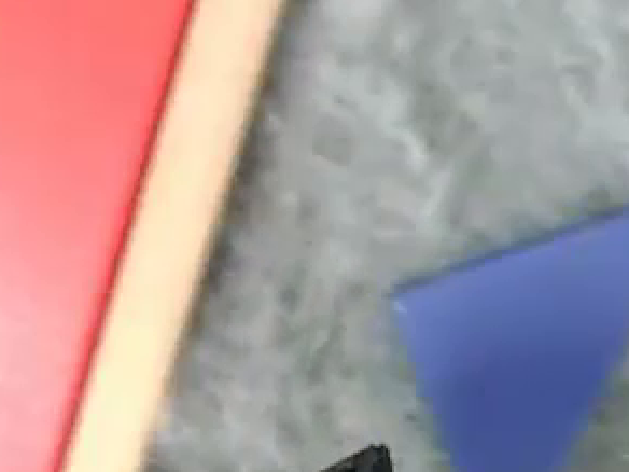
distance camera point (108,145)
A rough figure will do. -> 0.14 m
Estimate depth: point (87,110). A rough figure will do. -> 0.14 m
So is point (296,139) further from the camera than 0.1 m, would you say? (yes/no) -> Yes
Estimate how far from the lens point (182,283) is. A rough figure will do. -> 0.14 m
